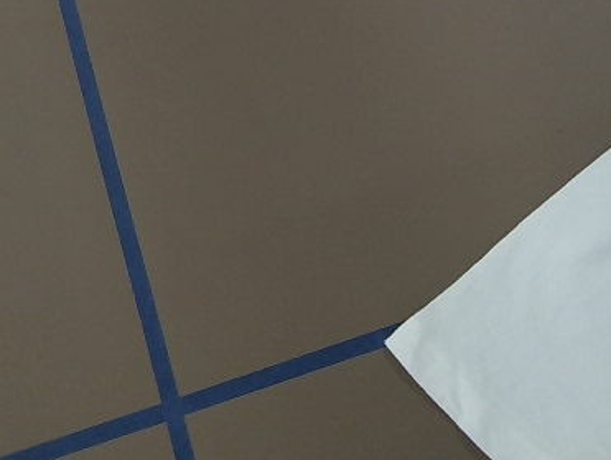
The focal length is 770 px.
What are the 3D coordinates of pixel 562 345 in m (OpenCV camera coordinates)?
(0.139, 0.062, 0.412)

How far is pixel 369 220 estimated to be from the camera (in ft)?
1.43

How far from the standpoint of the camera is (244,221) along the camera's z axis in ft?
1.44

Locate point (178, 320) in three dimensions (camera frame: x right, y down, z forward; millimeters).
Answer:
(-70, 50, 431)

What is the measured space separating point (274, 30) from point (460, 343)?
216 mm

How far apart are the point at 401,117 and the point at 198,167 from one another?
0.400ft

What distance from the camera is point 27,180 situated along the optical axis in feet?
1.49

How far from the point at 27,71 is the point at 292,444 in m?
0.27

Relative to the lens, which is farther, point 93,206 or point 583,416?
point 93,206

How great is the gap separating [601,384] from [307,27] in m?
0.27

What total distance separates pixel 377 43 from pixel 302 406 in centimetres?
21.6

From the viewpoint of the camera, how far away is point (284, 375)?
42.1 centimetres

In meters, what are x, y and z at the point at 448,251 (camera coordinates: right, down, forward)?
(0.081, 0.012, 0.429)

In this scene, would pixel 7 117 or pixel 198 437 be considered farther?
pixel 7 117

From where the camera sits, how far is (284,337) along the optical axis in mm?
425

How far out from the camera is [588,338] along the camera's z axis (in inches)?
16.21

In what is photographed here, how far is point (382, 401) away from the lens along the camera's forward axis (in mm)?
414

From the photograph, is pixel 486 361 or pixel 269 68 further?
pixel 269 68

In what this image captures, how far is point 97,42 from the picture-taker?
0.47 metres

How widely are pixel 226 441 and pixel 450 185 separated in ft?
0.61

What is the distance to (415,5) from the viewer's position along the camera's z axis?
46.1 centimetres
